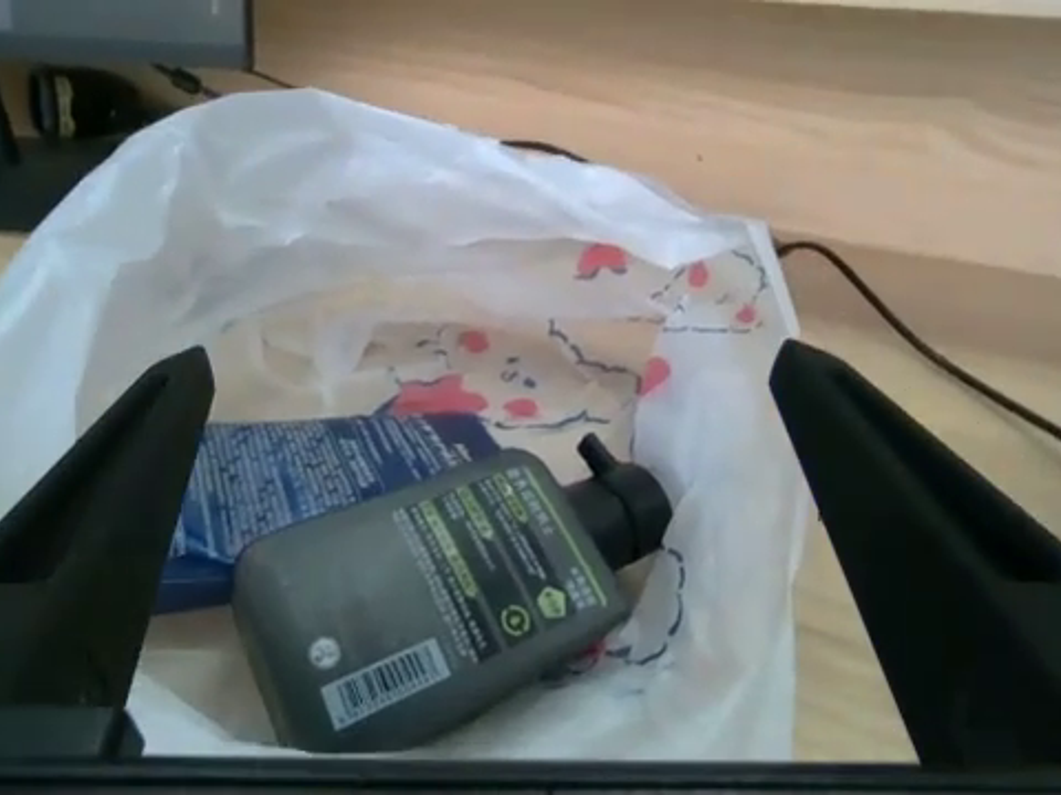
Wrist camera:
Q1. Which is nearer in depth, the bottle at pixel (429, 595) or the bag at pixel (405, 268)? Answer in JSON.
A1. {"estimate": "bottle"}

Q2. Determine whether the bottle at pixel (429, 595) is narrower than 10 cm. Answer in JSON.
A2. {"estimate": true}

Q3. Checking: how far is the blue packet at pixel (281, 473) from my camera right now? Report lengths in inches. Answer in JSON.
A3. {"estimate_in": 9.8}

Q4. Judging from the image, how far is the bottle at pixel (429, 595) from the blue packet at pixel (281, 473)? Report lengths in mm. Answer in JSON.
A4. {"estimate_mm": 80}

